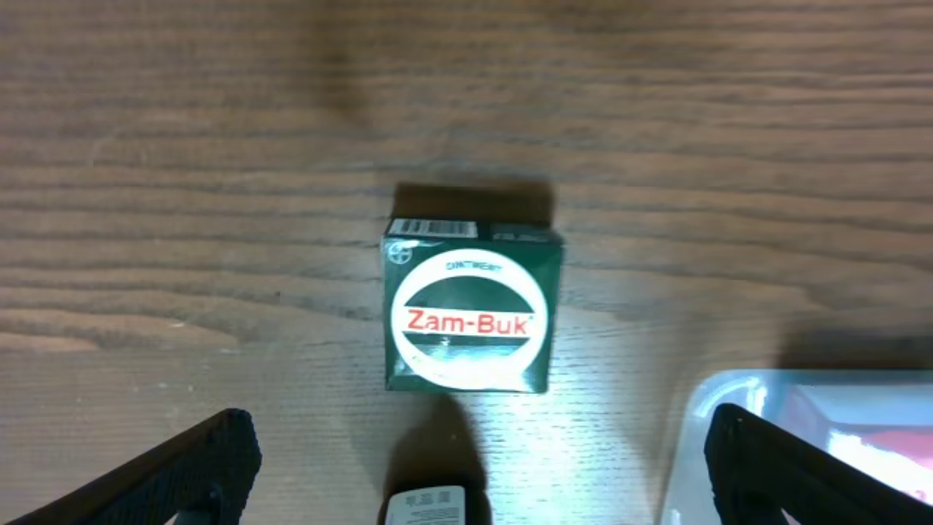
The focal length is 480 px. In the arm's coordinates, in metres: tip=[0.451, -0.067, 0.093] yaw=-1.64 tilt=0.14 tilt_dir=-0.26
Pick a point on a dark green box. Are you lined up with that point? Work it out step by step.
Dark green box: at (471, 270)
Going straight down, the gripper lands at: (462, 293)
Gap right in the picture ≈ 0.003 m
Gap up in the picture ≈ 0.008 m
Picture right, in the arm's axes = (cos(yaw), sin(yaw)) = (cos(-1.64), sin(-1.64)) = (-0.069, -0.998)
Picture up, in the arm's axes = (-sin(yaw), cos(yaw)) = (0.998, -0.069)
Move = gap right × picture right + gap up × picture up = 0.003 × (-0.069, -0.998) + 0.008 × (0.998, -0.069) = (0.008, -0.004) m
New position = tip + move = (0.451, -0.067) + (0.008, -0.004) = (0.459, -0.071) m
Length of the move = √(0.008² + (-0.004)²) = 0.009 m
Lined up (within 0.02 m)? 0.009 < 0.02, so yes
